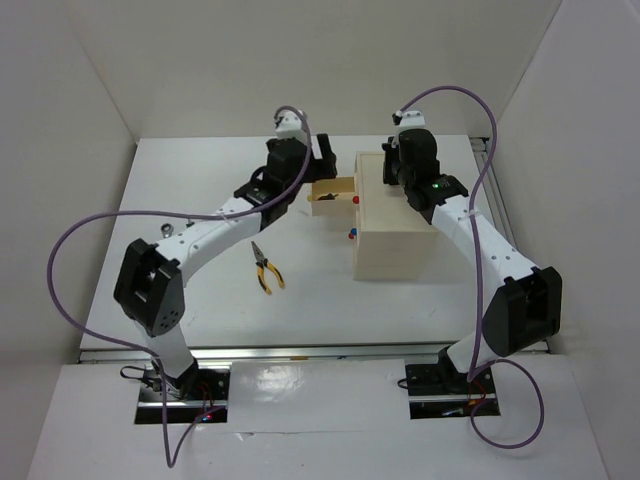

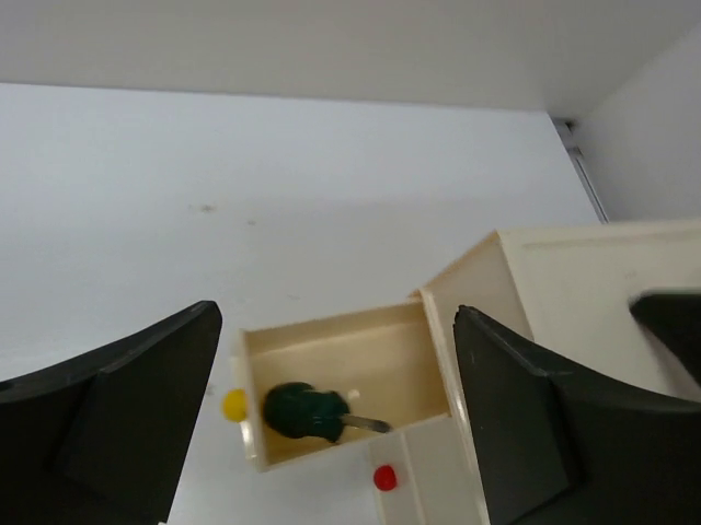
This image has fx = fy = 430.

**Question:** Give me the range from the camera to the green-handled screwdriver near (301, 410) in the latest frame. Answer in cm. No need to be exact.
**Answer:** 22 centimeters

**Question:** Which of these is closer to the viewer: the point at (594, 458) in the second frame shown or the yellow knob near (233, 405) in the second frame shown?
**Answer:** the point at (594, 458) in the second frame shown

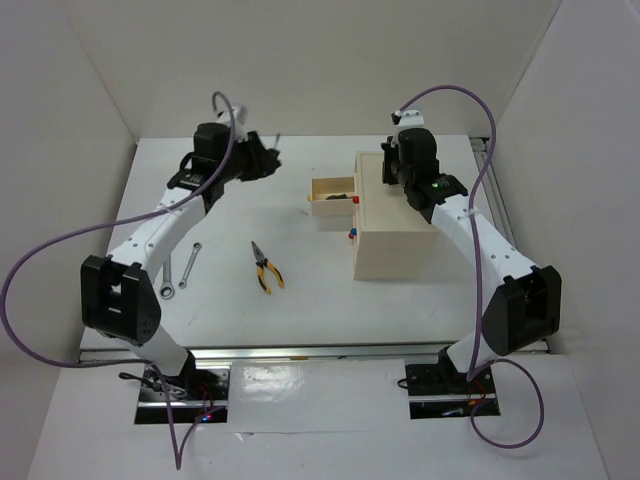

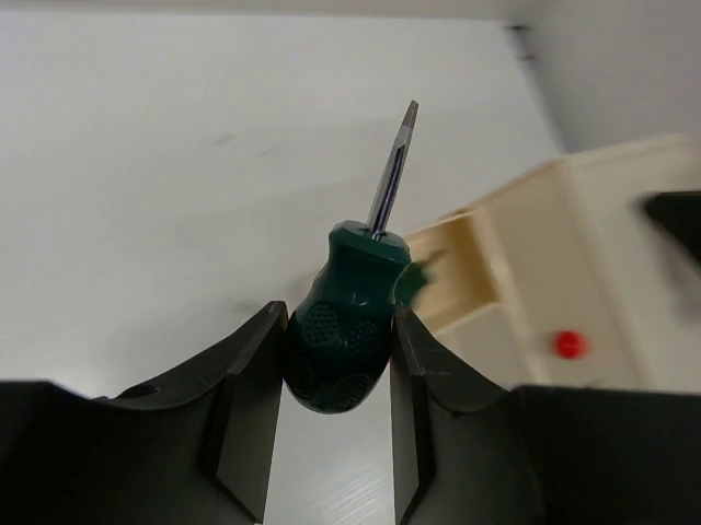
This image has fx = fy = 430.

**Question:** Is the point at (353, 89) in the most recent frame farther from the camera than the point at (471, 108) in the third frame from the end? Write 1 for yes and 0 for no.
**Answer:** 0

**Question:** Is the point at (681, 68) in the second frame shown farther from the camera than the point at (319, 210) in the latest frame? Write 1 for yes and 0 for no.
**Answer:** 1

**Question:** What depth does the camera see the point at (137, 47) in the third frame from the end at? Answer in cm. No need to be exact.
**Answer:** 39 centimeters

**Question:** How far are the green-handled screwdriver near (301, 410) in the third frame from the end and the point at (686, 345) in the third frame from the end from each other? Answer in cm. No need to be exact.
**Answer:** 18 centimeters

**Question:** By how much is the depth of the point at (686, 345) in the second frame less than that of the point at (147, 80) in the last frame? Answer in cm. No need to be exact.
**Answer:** 20 centimeters

